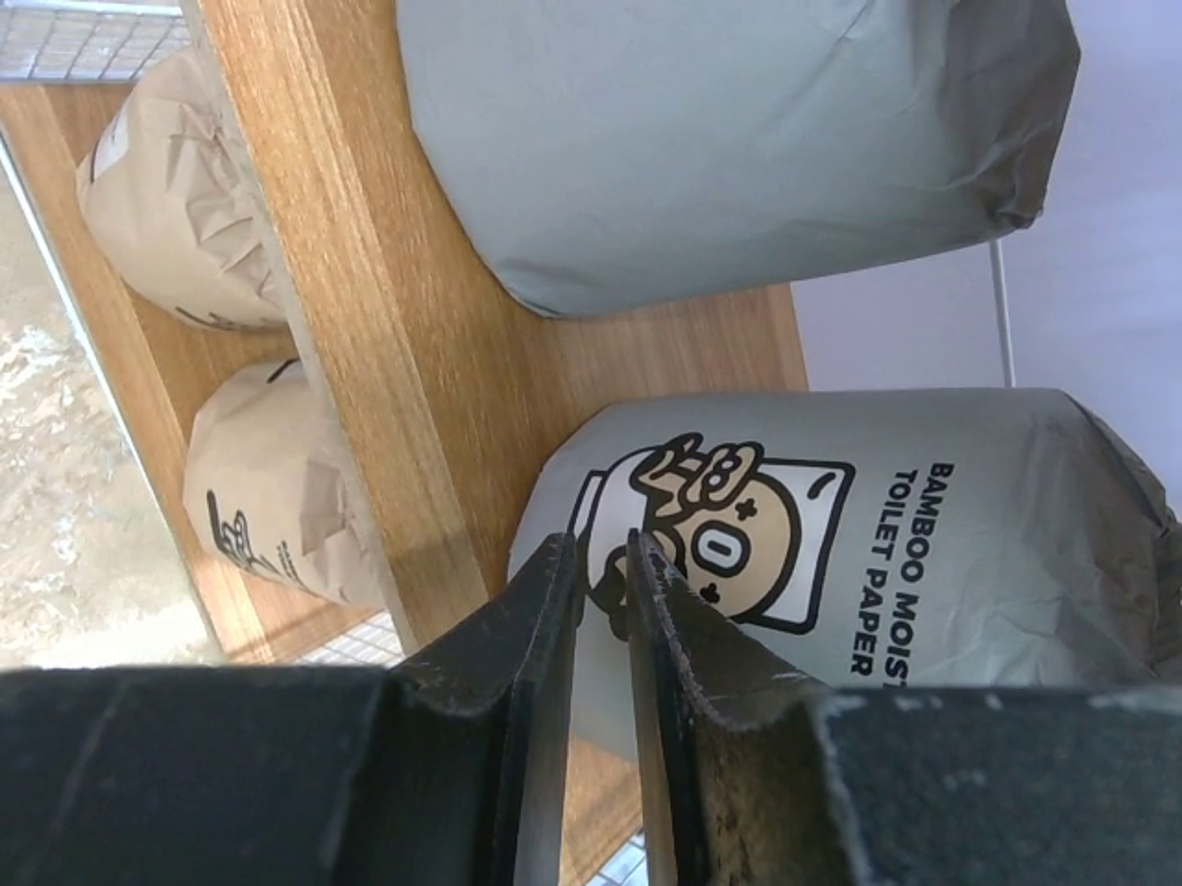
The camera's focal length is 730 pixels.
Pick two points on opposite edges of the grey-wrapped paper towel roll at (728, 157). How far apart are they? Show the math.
True span ≈ 12.3 cm
Endpoints: (429, 157), (1051, 157)
Span in pixels = 1051 - 429 = 622 px
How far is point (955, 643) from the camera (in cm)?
11.7
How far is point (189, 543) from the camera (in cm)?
35.2
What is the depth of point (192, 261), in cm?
25.7
